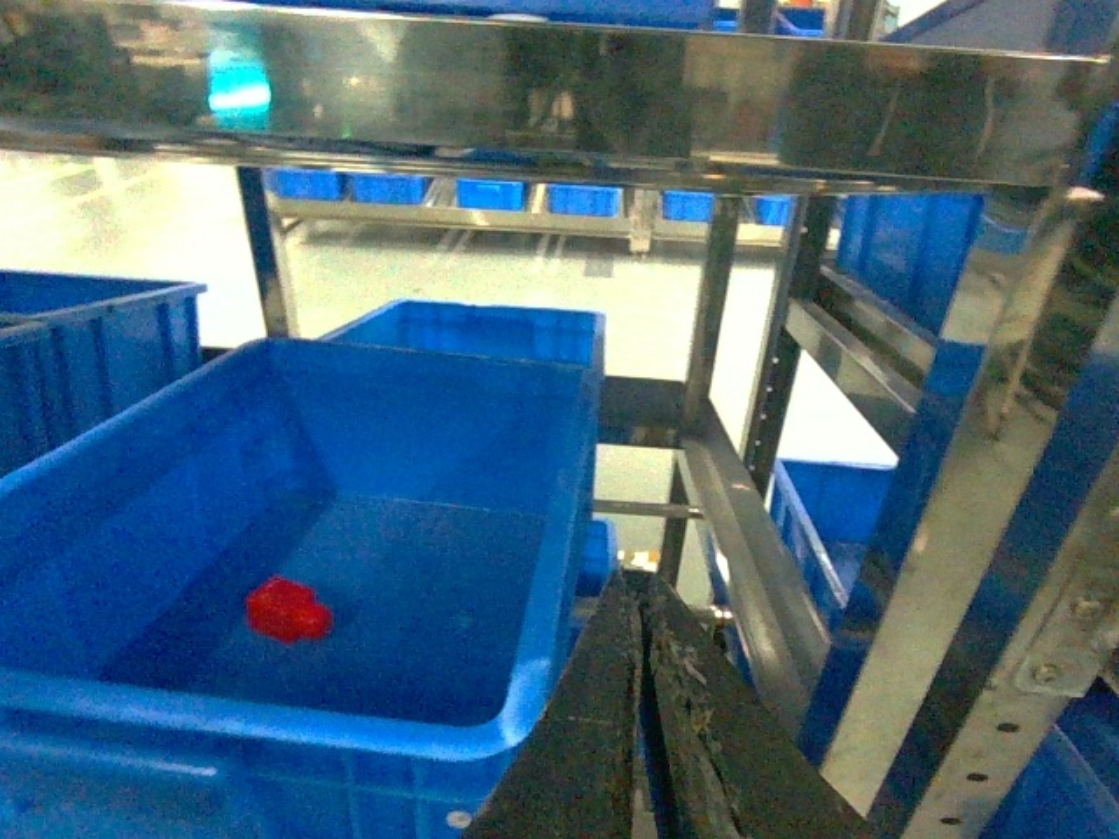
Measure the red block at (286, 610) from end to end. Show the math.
Physical size ≈ 6.6 cm
Edges: (246, 597), (331, 625)
Size in the image = √((331 - 246)² + (625 - 597)²) = 89 px
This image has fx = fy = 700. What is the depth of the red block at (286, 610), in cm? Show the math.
Depth = focal length × physical size / size in the image = 700 × 6.6 / 89 = 51.9 cm
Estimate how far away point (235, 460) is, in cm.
62.6
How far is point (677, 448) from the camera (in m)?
1.09
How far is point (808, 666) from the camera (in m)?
0.56
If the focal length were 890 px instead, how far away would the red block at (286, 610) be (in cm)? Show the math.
Depth = focal length × physical size / size in the image = 890 × 6.6 / 89 = 66.0 cm
